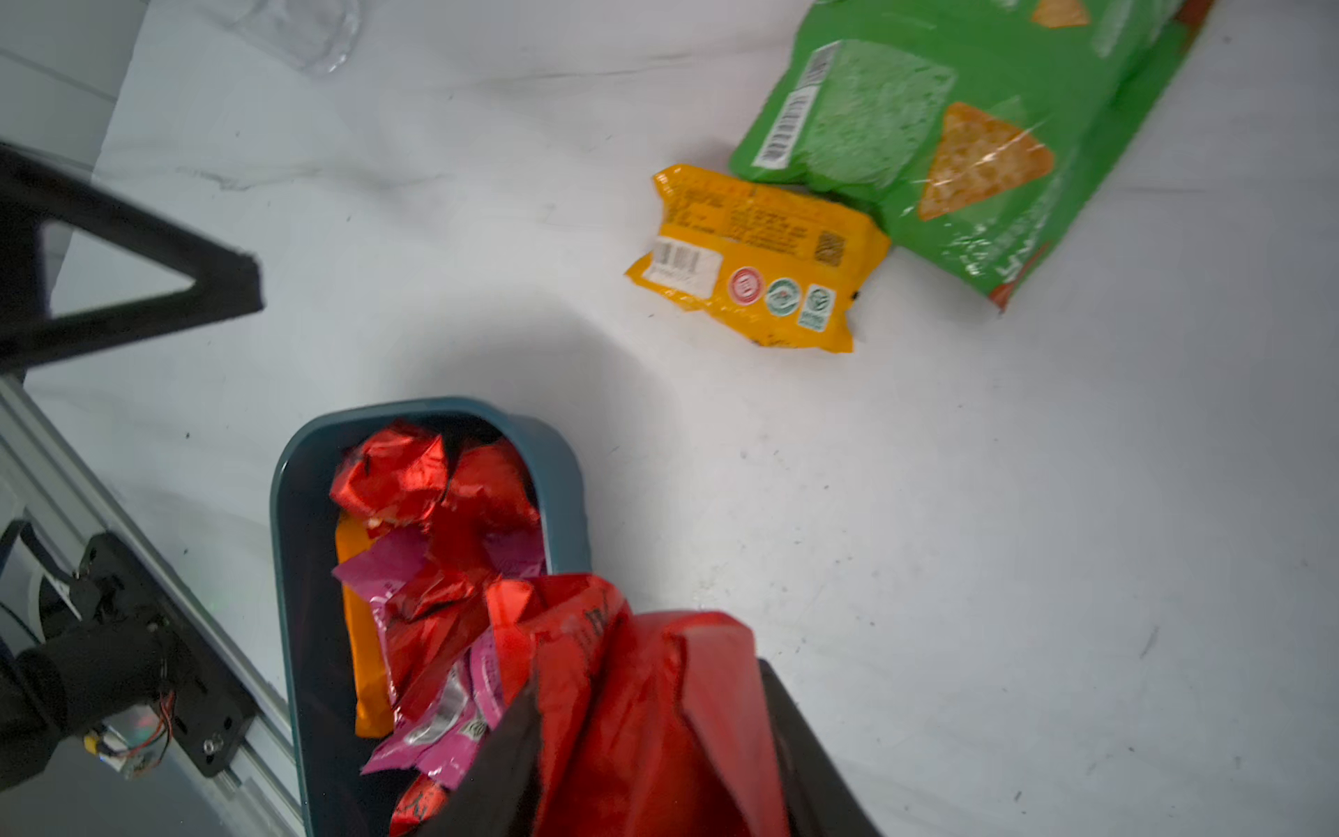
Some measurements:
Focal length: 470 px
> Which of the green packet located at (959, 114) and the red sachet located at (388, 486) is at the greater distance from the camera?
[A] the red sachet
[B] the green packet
[A] the red sachet
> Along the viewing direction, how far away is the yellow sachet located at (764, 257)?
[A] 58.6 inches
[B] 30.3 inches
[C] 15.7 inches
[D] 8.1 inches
[D] 8.1 inches
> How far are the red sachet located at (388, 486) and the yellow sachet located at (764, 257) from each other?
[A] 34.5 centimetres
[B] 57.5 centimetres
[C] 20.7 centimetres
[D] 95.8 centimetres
[C] 20.7 centimetres
